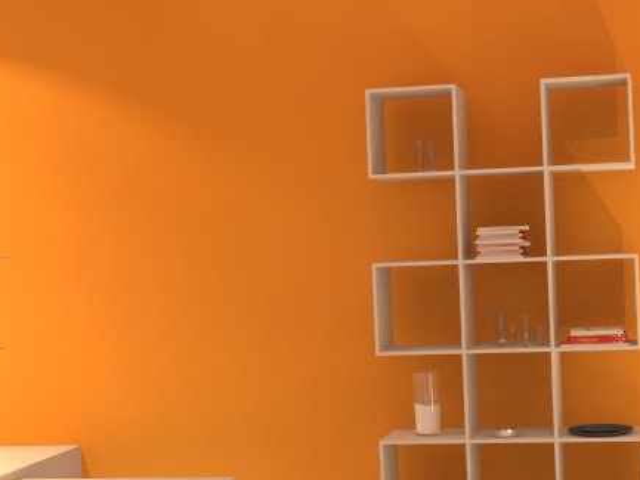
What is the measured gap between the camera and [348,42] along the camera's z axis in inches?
249

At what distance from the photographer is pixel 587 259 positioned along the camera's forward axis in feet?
19.9

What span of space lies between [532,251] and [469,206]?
370 mm

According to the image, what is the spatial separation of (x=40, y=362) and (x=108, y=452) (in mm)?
574

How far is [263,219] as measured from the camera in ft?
21.1

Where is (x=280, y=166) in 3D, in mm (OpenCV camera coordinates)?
(-191, -360, 6413)

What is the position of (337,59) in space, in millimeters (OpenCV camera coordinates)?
(88, -870, 6338)

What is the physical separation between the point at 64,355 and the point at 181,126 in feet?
4.26

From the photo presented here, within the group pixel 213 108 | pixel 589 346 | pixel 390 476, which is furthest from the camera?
pixel 213 108

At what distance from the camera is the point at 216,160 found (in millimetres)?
6492

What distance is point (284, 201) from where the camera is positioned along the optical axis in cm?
641

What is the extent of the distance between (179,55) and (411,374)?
194 cm

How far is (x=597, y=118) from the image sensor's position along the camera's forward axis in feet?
19.8

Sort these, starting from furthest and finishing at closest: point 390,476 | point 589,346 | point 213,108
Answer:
1. point 213,108
2. point 390,476
3. point 589,346

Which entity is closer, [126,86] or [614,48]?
[614,48]

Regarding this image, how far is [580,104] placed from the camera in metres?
6.05

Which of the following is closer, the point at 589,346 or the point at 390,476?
the point at 589,346

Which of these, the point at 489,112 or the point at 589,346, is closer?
the point at 589,346

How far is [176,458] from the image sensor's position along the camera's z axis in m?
6.55

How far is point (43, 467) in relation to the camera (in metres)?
6.27

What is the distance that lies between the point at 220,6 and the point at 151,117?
65cm

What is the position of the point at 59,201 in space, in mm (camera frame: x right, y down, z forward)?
(-1301, -193, 6692)

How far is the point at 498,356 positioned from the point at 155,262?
1763 millimetres
